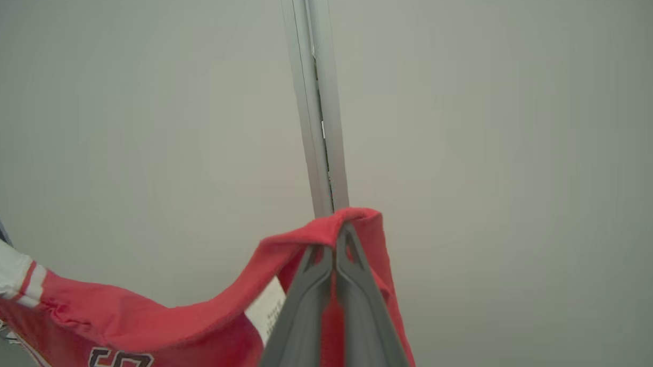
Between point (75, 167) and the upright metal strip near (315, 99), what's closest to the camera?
upright metal strip near (315, 99)
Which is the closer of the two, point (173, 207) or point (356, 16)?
point (356, 16)
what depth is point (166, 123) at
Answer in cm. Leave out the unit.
57.4
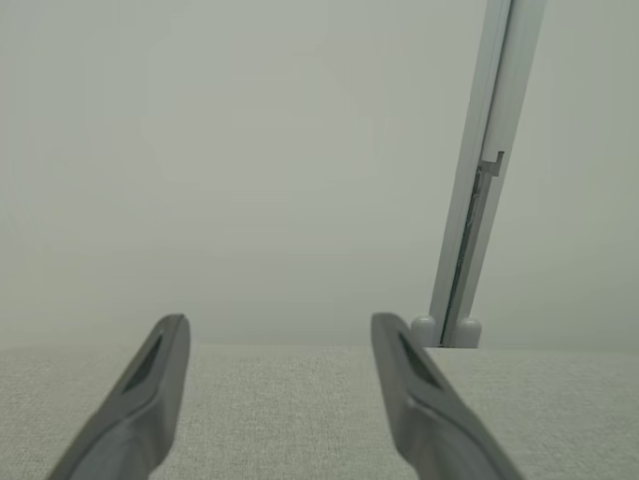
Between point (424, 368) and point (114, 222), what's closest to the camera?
point (424, 368)
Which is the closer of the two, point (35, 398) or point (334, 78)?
point (35, 398)
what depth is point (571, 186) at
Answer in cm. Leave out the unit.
71.0
